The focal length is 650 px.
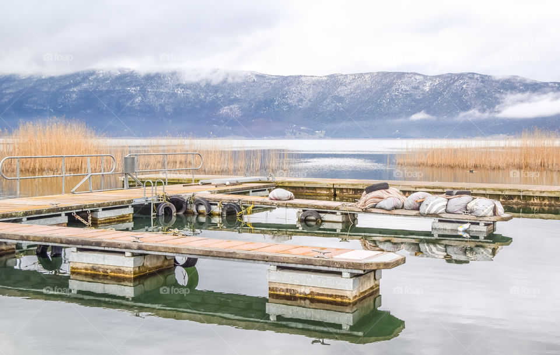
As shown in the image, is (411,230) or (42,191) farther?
(42,191)

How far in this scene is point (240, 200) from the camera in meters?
13.0

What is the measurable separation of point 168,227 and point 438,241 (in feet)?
15.6

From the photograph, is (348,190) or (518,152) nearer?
(348,190)

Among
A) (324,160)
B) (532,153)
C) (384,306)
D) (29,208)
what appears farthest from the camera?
(324,160)

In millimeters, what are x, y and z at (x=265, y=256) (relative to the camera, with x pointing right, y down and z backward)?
(-149, 787, -6527)

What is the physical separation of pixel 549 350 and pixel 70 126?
19816 mm

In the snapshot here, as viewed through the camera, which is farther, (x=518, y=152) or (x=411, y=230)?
(x=518, y=152)

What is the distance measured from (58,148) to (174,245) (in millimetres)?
14548

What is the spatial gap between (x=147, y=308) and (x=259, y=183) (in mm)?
10266

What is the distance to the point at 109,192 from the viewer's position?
1395 centimetres

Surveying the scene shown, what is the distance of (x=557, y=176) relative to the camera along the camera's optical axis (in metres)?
19.6

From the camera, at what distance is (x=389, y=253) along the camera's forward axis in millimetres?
6676

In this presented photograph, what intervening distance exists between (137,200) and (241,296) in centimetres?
611

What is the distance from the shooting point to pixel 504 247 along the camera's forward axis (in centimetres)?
971

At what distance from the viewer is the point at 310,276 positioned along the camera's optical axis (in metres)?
6.33

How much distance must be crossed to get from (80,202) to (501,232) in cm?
736

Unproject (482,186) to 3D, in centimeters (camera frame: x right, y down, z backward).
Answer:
(463, 20, -1496)

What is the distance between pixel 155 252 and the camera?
7133mm

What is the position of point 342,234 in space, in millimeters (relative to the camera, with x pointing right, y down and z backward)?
(1066, 962, -11109)

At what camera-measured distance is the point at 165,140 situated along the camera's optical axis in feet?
78.6

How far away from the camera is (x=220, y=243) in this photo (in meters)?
7.26

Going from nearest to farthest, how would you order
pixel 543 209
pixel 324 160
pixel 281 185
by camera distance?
pixel 543 209, pixel 281 185, pixel 324 160
